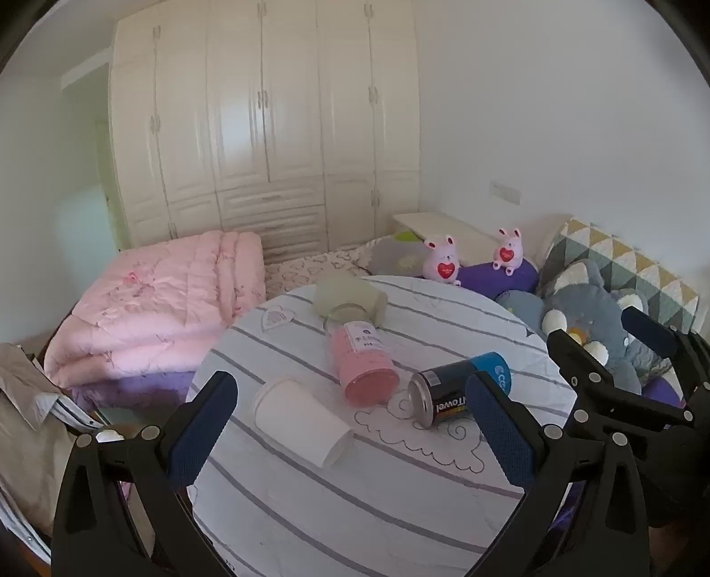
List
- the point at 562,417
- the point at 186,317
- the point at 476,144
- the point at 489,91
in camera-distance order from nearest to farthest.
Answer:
the point at 562,417 → the point at 186,317 → the point at 489,91 → the point at 476,144

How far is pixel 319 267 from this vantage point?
1.559 meters

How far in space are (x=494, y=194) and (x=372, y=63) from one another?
130.8 cm

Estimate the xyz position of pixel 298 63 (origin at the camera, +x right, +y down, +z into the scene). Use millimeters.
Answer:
(-378, -1550, 1412)

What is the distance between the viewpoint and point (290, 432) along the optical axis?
234 millimetres

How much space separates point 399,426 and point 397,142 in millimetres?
2077

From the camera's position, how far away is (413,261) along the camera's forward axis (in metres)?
1.264

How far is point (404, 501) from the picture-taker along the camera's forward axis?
7.92 inches

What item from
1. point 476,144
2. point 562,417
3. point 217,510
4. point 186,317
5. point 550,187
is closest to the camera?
point 217,510

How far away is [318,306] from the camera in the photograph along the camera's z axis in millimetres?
432

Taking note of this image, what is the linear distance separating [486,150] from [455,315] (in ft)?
4.388

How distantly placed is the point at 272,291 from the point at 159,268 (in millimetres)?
582

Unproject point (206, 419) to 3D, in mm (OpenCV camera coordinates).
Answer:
(-49, 44, 76)

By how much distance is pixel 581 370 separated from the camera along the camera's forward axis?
95 millimetres

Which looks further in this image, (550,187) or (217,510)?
(550,187)

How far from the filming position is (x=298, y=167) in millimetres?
1797

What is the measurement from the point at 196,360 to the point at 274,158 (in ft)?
4.895

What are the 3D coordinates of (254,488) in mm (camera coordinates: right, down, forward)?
(-98, 196, 207)

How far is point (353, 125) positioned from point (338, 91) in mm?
290

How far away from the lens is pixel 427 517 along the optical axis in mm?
183

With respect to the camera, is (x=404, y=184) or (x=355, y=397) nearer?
(x=355, y=397)

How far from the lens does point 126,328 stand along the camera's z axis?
66.2 centimetres

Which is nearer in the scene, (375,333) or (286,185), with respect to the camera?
(375,333)
